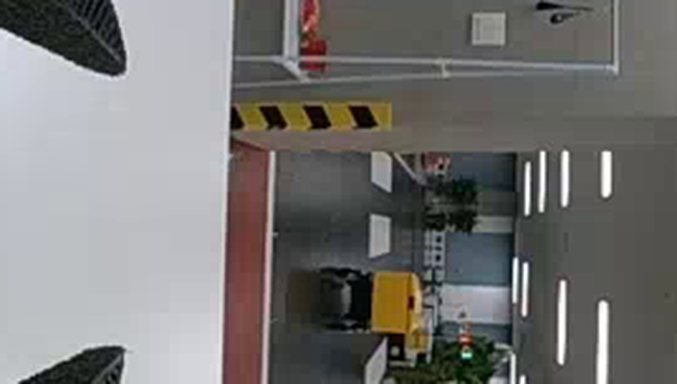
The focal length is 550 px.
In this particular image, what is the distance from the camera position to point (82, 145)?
1.299ft

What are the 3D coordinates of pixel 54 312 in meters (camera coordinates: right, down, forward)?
(-0.195, 0.082, 0.371)

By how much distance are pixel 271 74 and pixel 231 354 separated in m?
1.364

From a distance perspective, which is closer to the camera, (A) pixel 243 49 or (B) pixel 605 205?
(A) pixel 243 49

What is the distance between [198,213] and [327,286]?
13.501 feet

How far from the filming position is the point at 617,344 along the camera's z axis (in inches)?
218.81

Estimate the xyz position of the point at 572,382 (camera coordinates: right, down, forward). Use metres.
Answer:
(3.294, 2.695, 7.573)

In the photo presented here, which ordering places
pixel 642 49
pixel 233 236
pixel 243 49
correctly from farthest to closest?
pixel 233 236
pixel 243 49
pixel 642 49

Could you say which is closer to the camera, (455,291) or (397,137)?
(397,137)

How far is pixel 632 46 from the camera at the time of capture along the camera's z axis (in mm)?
2003

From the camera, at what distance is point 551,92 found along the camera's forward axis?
6.742 feet

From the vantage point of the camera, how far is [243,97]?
232.7 centimetres

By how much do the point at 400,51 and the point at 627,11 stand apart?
2.775 feet

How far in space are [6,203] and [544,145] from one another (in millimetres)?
2567

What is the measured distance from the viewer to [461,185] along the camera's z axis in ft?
46.855

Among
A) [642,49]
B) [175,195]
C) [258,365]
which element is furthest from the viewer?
[258,365]

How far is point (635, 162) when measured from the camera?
17.133 feet

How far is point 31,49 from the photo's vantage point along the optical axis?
0.350 metres

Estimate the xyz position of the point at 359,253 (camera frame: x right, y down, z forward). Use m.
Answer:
(0.239, 0.694, 6.092)

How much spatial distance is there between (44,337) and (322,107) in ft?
6.363

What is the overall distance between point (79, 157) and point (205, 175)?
20.0cm

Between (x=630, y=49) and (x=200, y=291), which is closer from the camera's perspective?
(x=200, y=291)

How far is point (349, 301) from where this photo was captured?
495.9 centimetres
